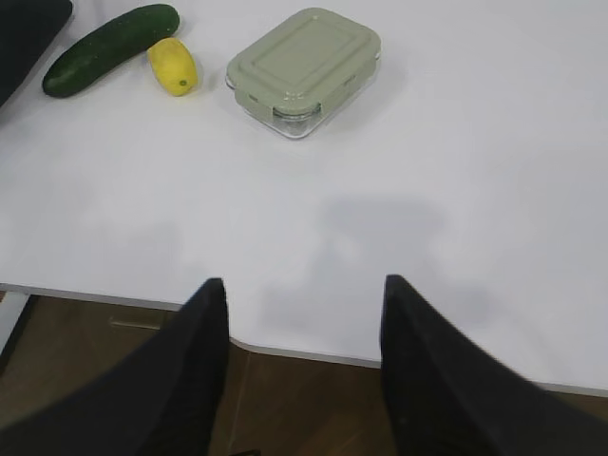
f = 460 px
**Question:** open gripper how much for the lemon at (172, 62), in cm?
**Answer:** 3.9

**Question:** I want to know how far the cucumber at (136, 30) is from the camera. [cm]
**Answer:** 50.8

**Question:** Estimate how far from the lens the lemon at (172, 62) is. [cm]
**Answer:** 46.4

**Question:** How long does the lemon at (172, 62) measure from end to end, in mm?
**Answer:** 60

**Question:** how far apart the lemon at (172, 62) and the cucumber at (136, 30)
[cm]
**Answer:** 8.3

